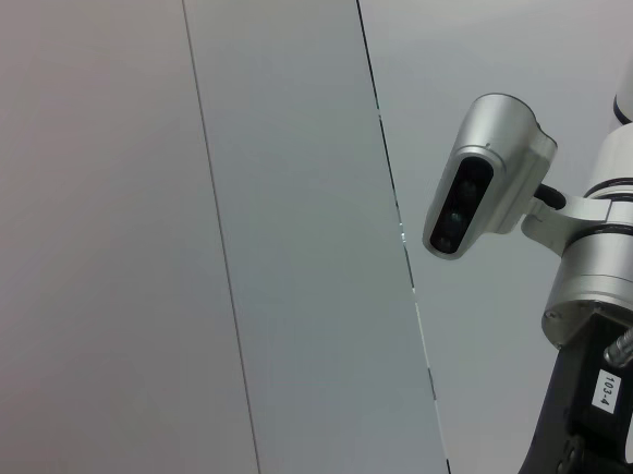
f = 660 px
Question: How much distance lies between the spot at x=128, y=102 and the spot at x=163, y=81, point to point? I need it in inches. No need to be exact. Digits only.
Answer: 2

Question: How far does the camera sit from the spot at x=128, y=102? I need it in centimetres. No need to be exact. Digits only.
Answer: 55

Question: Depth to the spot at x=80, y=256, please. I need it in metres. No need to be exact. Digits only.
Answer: 0.48

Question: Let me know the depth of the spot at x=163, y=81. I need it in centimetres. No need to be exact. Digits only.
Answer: 59

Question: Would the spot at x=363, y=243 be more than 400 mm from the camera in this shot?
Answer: Yes

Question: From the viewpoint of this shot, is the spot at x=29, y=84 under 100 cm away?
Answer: Yes

